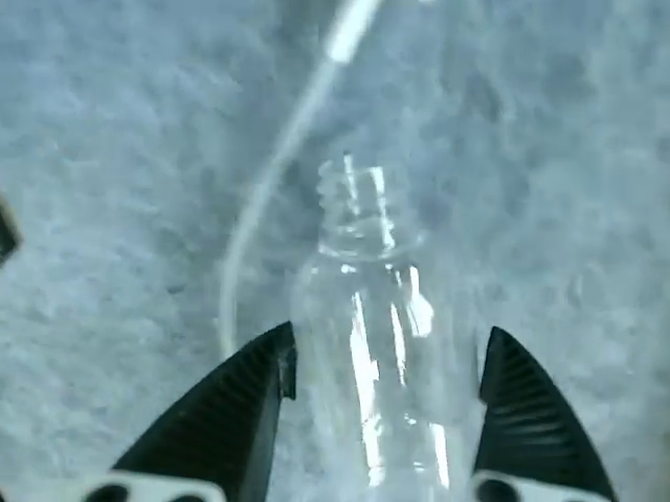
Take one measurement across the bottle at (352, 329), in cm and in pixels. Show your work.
True size ~ 4.4 cm
Opposite edges: (295, 331), (457, 326)
Apparent size = sqrt((457 - 295)**2 + (331 - 326)**2) = 162 px
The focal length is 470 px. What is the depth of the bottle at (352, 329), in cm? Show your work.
Distance = focal length * true size / apparent size = 470 * 4.4 / 162 = 12.8 cm
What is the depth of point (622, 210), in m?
0.119
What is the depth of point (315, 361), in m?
0.133
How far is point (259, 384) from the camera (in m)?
0.101
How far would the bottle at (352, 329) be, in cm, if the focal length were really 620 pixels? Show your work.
Distance = focal length * true size / apparent size = 620 * 4.4 / 162 = 16.8 cm
